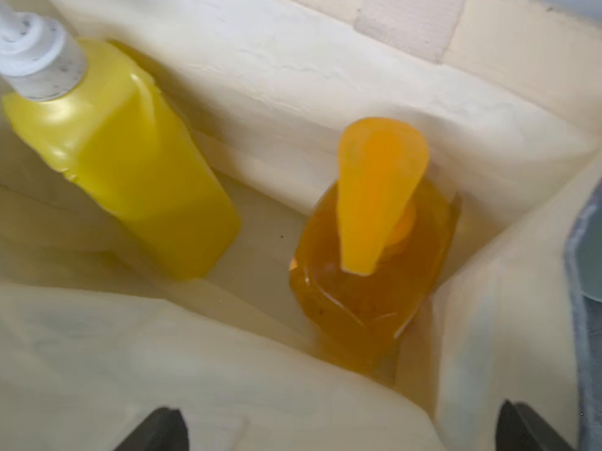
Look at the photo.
Determine whether the spot at <223, 212> or the spot at <262, 107> is closer to the camera.
A) the spot at <223, 212> B) the spot at <262, 107>
-> B) the spot at <262, 107>
At what distance from the camera does the spot at <87, 146> appear?
A) 372 mm B) 633 mm C) 218 mm
-> C) 218 mm
Which is farther out, the spot at <229, 64> or the spot at <233, 265>?
A) the spot at <229, 64> B) the spot at <233, 265>
-> B) the spot at <233, 265>
Guess how far the spot at <25, 15> is from the lens.
A) 401 mm B) 46 mm C) 94 mm D) 194 mm
-> D) 194 mm
How far from the camera would you say the spot at <297, 66> is?
A) 53 mm B) 132 mm C) 84 mm D) 209 mm
-> D) 209 mm
Next, the distance between the spot at <229, 64> and the spot at <87, 146>.
A) 84 mm B) 166 mm
-> A) 84 mm
